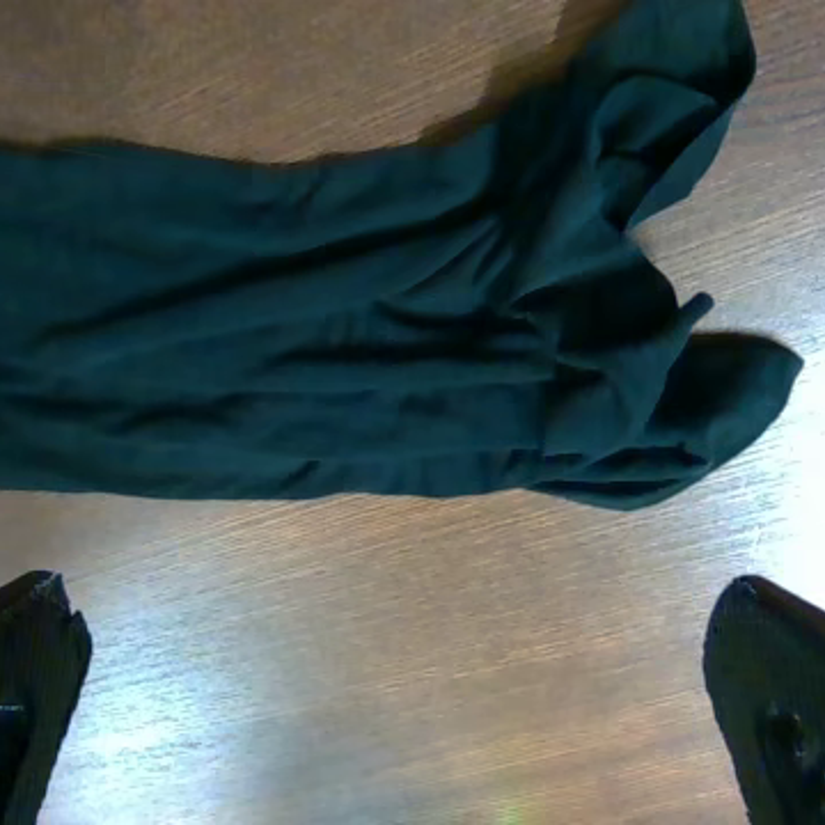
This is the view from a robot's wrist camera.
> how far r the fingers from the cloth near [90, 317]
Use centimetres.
27.2 centimetres in a straight line.
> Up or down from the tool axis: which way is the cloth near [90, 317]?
You'd move down.
